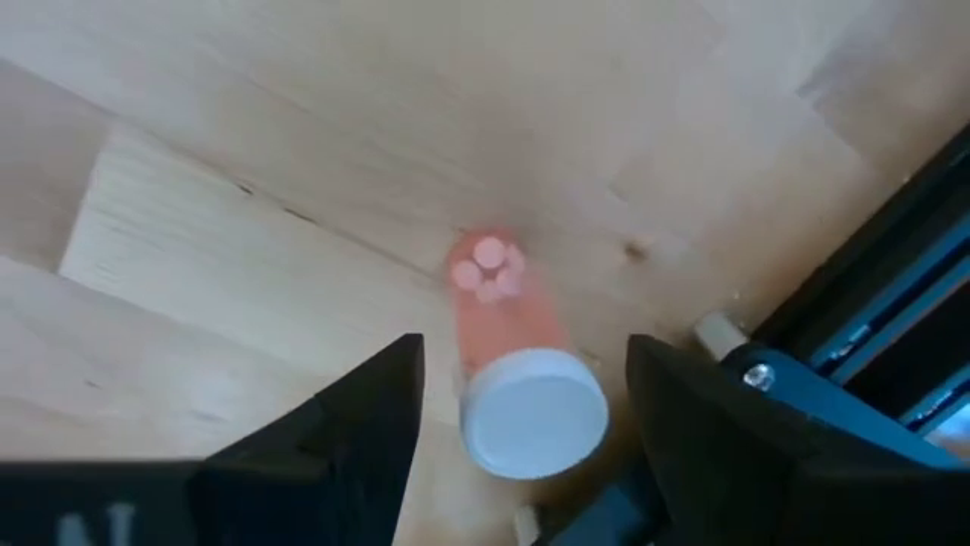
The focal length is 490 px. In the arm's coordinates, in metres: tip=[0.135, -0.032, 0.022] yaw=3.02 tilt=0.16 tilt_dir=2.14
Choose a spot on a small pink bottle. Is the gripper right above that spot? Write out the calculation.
Small pink bottle: pixel (534, 401)
Where the gripper would land: (532, 356)
Error right in the image ≈ -0.004 m
Error up in the image ≈ 0.007 m (as if seen from straight overhead; perspective puts the point's pixel below the landing spot)
Image right, in the arm's axes = (cos(yaw), sin(yaw)) = (cos(3.02), sin(3.02)) = (-0.993, 0.121)
Image up, in the arm's axes = (-sin(yaw), cos(yaw)) = (-0.121, -0.993)
Move = error right × image right + error up × image up = -0.004 × (-0.993, 0.121) + 0.007 × (-0.121, -0.993) = (0.003, -0.007) m
Target = tip + move = (0.135, -0.032) + (0.003, -0.007) = (0.138, -0.039) m
Length of the move = √(0.003² + (-0.007)²) = 0.008 m
Lined up (within 0.02 m)? 0.008 < 0.02, so yes
